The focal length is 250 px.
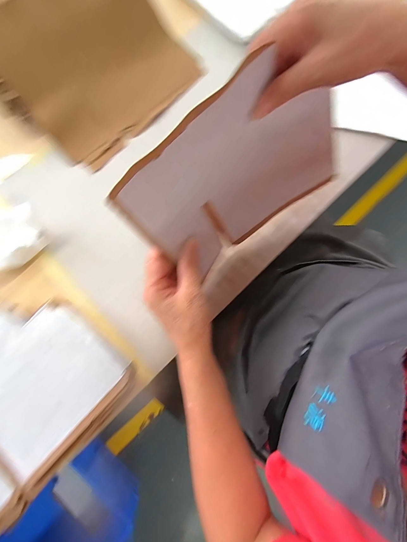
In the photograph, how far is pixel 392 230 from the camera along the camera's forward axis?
1347mm

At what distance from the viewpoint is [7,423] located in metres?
0.303

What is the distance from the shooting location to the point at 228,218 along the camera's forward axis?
12.41 inches

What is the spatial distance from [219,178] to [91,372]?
0.929 feet

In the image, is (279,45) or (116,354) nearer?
(279,45)

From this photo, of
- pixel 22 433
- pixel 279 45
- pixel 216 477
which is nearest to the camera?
pixel 279 45

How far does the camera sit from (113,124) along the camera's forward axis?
15.23 inches

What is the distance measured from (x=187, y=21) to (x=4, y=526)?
0.731 m

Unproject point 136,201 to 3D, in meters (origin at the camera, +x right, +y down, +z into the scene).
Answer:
(-0.059, -0.061, 0.219)

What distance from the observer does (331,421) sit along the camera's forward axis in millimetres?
198

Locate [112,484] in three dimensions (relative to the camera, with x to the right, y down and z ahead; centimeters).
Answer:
(-30.5, 71.6, 83.4)

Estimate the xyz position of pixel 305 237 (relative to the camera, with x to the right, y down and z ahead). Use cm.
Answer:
(19.5, -6.5, 47.8)

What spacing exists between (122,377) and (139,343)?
0.168ft

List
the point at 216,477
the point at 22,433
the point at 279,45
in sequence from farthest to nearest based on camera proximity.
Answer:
the point at 22,433 > the point at 216,477 > the point at 279,45

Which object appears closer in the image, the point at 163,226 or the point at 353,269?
the point at 163,226

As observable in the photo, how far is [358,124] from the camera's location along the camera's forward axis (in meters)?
0.375

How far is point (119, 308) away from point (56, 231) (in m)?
0.142

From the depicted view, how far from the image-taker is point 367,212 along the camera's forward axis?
1.284 meters

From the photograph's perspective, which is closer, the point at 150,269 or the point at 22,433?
the point at 150,269

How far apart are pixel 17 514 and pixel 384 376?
1.359 ft

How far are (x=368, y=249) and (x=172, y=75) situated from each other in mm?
450

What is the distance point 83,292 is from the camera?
35.0 centimetres

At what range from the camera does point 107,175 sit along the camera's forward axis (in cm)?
37.5
